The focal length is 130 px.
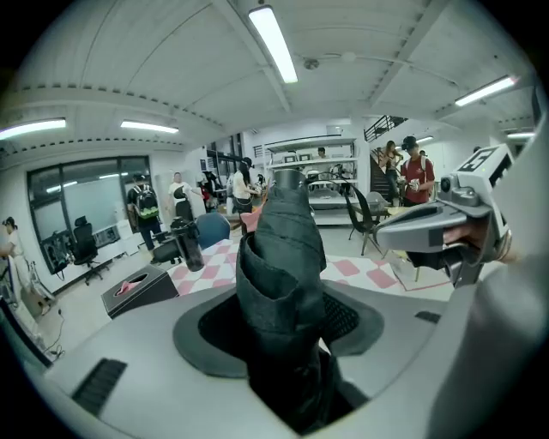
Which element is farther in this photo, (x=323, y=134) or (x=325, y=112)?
(x=323, y=134)

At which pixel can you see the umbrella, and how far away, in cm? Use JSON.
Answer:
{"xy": [284, 274], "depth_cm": 7.6}

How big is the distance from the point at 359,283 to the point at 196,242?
571 mm

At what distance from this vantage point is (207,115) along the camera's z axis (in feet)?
7.602

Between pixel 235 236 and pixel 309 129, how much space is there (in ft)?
14.318

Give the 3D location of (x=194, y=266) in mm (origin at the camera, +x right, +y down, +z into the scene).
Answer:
(-317, 186, 437)

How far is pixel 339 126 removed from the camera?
376.4 cm

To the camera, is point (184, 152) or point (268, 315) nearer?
point (268, 315)

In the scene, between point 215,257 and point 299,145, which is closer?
point 215,257

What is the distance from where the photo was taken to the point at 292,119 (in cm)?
278.2

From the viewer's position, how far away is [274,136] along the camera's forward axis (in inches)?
176.92

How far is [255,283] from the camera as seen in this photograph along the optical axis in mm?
84

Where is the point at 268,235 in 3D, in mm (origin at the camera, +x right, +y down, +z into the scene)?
(-6, 12, 92)

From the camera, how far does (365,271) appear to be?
1.149ft

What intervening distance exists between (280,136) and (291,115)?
1822 mm

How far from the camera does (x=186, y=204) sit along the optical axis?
148.6 centimetres

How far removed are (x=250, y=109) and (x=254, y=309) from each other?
138.97 inches

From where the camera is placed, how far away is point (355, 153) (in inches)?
94.87
